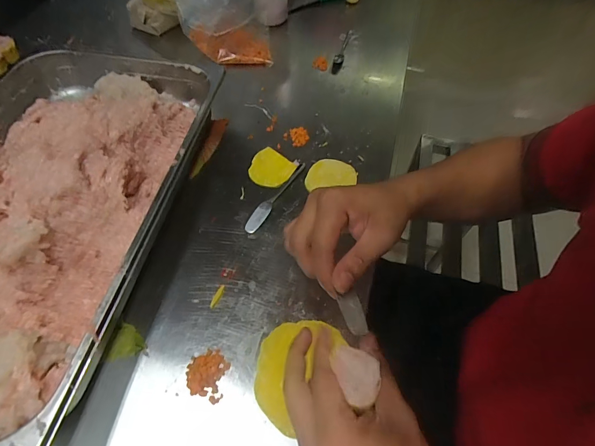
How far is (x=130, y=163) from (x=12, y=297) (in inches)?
7.04

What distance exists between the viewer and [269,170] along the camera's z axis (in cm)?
50.1

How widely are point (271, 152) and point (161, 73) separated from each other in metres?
0.221

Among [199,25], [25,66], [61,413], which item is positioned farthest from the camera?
[199,25]

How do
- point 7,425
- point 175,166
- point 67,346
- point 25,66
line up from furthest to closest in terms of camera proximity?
1. point 25,66
2. point 175,166
3. point 67,346
4. point 7,425

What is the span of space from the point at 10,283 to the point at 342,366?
34.1 cm

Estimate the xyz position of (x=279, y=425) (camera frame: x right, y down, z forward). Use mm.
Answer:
(-17, 196, 328)

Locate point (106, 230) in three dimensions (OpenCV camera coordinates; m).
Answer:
(-0.214, 0.009, 0.382)

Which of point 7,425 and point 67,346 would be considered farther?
point 67,346

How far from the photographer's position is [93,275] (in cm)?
38.2

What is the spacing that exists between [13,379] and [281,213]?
320mm

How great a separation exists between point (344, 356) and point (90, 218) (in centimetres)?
30.7

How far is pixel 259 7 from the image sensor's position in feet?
2.235

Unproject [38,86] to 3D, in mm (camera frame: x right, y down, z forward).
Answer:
(-420, -222, 552)

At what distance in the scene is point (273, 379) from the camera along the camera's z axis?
1.139 ft

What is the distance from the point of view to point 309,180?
1.625ft

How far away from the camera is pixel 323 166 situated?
0.506 metres

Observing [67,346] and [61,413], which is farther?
[67,346]

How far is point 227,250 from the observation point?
43.1 cm

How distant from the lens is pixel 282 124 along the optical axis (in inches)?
49.90

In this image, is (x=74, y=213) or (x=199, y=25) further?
(x=199, y=25)

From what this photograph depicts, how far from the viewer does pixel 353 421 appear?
0.707 ft

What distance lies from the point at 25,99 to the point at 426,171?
0.610 meters
